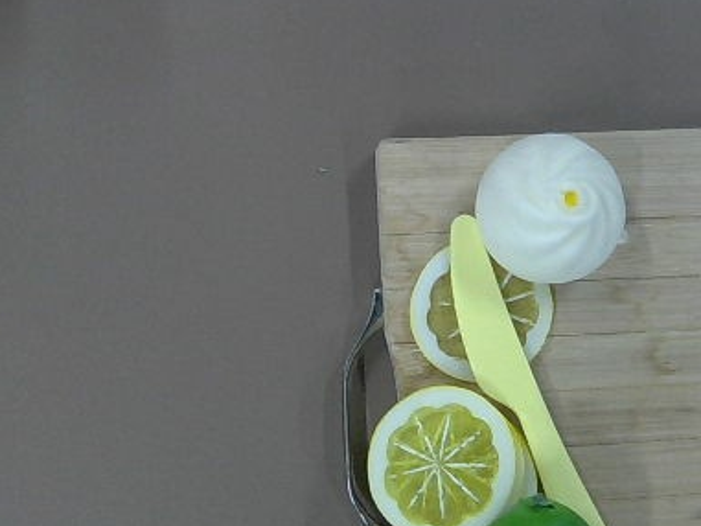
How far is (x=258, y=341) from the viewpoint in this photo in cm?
36.6

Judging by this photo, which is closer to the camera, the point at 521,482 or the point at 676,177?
the point at 521,482

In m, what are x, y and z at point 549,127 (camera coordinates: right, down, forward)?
(0.088, -0.060, 0.373)

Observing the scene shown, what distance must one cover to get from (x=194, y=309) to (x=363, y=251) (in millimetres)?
75

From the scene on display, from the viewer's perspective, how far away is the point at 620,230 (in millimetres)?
331

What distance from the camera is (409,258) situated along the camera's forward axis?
0.354 metres

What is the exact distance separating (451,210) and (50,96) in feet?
0.583

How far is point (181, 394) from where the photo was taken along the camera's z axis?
0.364 metres

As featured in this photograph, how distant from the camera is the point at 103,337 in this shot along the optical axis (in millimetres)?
365

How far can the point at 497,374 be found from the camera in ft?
1.123

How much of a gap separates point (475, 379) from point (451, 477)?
0.131ft

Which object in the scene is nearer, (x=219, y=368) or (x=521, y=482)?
(x=521, y=482)

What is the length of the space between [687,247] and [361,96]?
0.155 meters

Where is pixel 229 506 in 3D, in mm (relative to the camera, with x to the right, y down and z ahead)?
(-50, 100, 361)

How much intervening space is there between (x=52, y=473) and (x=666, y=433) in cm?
25.3

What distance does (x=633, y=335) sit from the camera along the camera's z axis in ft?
1.161

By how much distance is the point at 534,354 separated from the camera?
347 mm

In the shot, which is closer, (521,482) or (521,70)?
(521,482)

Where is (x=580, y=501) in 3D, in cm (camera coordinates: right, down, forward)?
(9.2, 9.5, 34.0)

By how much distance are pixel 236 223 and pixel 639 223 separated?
172mm

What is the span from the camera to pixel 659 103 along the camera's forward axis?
1.227ft
